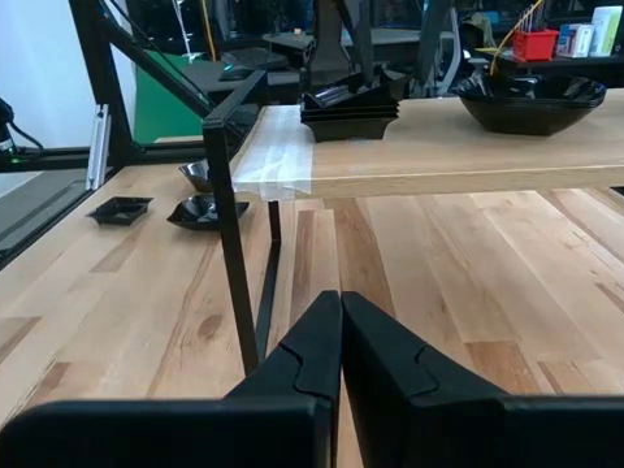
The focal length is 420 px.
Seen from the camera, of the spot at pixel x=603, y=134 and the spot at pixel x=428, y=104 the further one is the spot at pixel x=428, y=104.
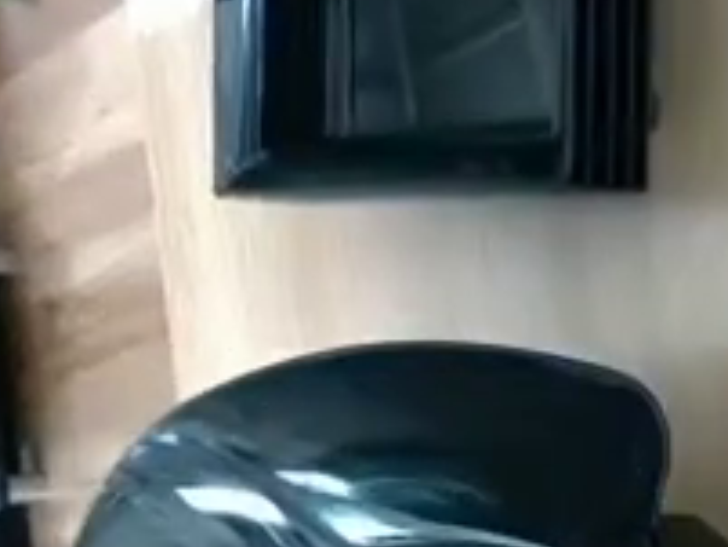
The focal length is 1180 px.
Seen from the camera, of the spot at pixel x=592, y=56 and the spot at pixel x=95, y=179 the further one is the spot at pixel x=95, y=179.
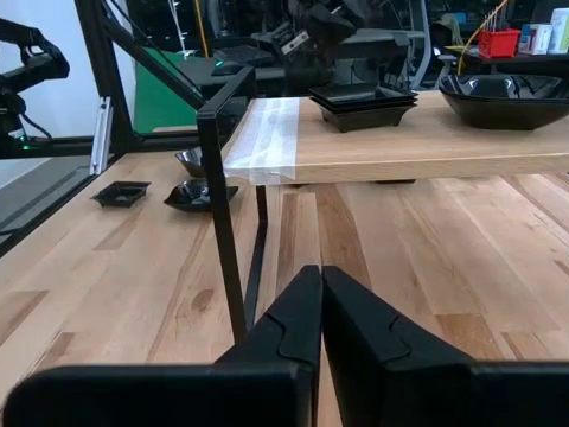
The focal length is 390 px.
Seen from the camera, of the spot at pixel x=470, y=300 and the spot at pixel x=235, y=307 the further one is the spot at pixel x=470, y=300.
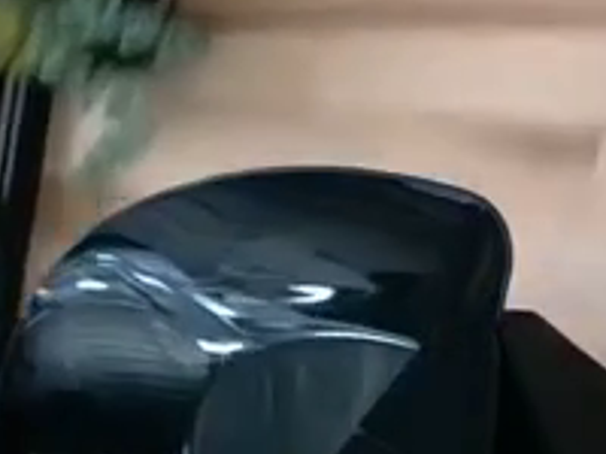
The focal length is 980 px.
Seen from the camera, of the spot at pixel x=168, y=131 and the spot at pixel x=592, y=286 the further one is the spot at pixel x=168, y=131.
